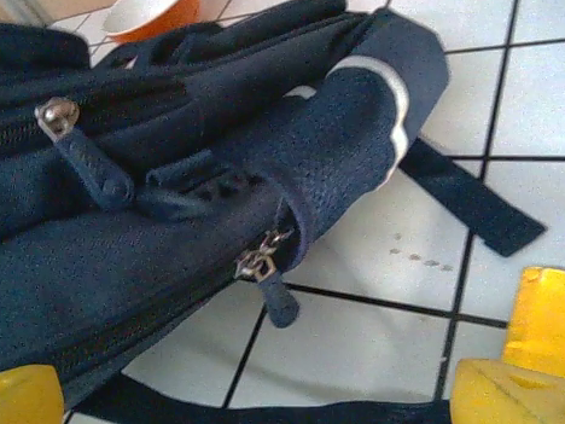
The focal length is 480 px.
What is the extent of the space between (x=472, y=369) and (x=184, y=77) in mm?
148

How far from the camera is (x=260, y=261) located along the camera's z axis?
180 mm

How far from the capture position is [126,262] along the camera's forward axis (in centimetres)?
14.6

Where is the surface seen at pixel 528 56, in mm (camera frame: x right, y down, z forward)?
(158, -100, 319)

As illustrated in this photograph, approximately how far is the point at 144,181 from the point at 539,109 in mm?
241

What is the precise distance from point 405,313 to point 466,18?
242mm

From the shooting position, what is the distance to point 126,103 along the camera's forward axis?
0.166 m

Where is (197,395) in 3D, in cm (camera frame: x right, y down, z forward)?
(-4.7, 10.0, 25.7)

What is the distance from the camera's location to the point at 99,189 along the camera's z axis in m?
0.148

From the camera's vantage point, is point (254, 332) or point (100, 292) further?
point (254, 332)

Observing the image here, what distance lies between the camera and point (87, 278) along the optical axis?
140 millimetres

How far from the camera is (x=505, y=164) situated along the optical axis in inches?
10.84

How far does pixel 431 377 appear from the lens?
0.221 metres

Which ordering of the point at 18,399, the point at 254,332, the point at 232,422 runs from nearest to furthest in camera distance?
the point at 18,399, the point at 232,422, the point at 254,332

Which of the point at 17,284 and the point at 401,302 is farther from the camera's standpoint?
the point at 401,302

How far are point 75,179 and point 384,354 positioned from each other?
6.46 inches

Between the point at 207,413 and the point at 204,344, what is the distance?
5.4cm

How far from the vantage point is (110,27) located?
1.678 feet

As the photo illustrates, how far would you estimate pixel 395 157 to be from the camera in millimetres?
218

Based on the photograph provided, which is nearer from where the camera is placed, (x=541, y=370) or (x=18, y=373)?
(x=18, y=373)

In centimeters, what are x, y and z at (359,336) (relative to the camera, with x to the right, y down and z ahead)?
(3.8, 6.3, 24.5)

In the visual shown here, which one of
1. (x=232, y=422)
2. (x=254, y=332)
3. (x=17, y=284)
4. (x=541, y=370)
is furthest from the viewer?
(x=254, y=332)
